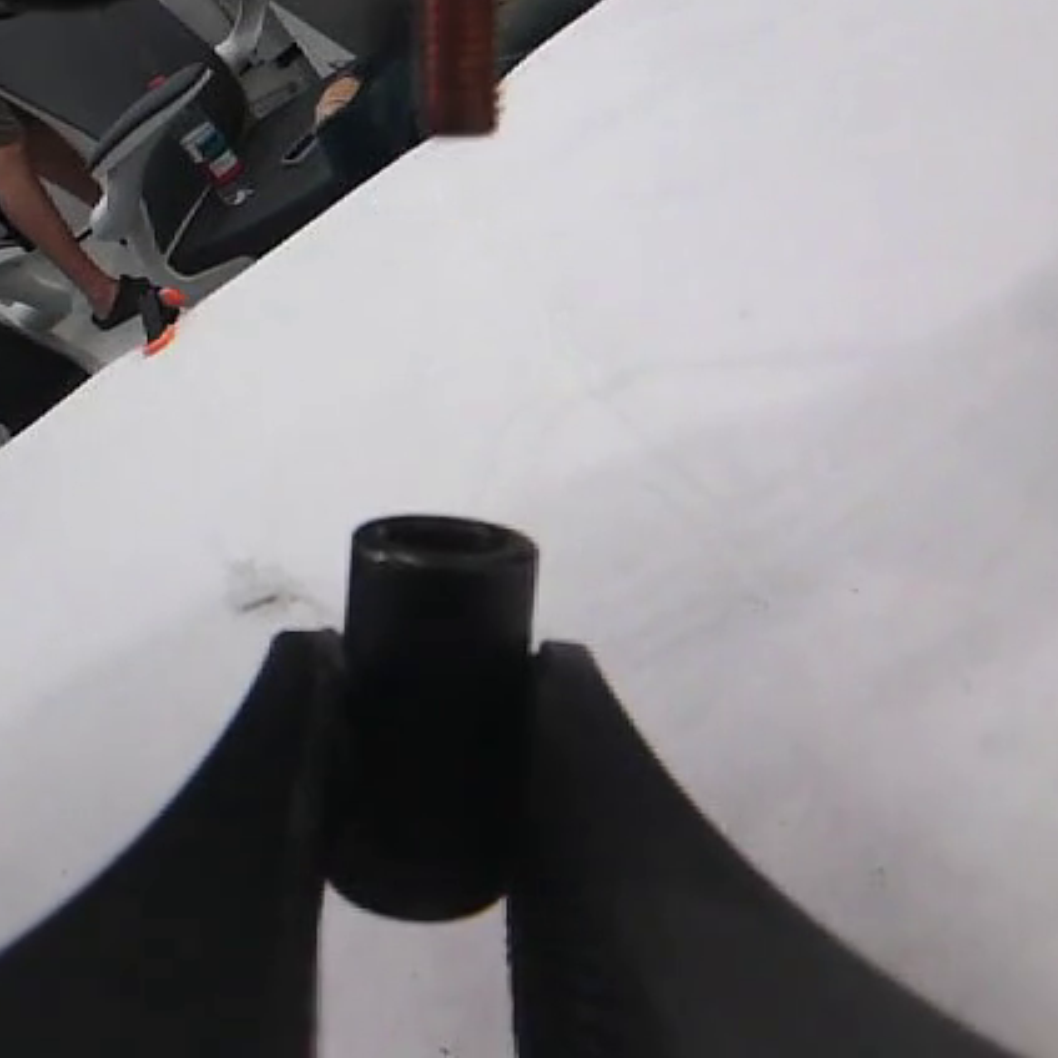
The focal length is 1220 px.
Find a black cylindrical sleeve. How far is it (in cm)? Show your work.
Location: (435, 684)
Edge pixels: (416, 920), (450, 517)
Span in pixels = √((450 - 416)² + (920 - 517)²) = 404 px
True span ≈ 3.8 cm
Distance from the camera = focal length × true span / span in pixels = 1220 × 3.8 / 404 = 11.5 cm
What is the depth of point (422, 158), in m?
0.603
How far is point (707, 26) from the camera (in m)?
0.503
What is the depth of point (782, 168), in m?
0.385
